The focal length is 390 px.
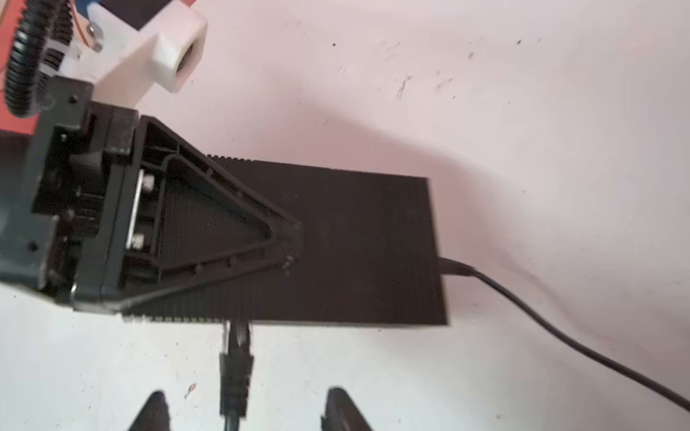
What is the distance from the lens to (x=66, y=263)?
0.112 m

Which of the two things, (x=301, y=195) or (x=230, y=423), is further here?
(x=301, y=195)

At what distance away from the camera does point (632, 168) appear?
0.870 ft

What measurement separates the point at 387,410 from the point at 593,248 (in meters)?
0.135

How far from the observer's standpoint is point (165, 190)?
5.54 inches

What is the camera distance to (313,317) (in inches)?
6.50

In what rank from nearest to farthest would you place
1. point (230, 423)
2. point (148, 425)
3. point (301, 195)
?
point (148, 425), point (230, 423), point (301, 195)

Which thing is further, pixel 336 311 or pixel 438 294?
pixel 438 294

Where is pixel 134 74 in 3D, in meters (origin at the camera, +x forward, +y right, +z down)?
(0.159, -0.096, -0.061)

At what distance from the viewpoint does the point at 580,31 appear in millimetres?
312

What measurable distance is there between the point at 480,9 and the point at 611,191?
0.165 m

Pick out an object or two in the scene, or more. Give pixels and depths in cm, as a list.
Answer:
- switch (338, 245): 17.8 cm

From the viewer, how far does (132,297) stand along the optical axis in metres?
0.116

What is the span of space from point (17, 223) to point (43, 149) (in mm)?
22

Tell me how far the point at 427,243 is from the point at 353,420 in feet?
0.391

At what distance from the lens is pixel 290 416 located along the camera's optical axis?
9.30 inches

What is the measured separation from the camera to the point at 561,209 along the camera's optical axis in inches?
10.31

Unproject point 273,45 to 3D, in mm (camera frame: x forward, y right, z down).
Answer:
(381, -73, -161)
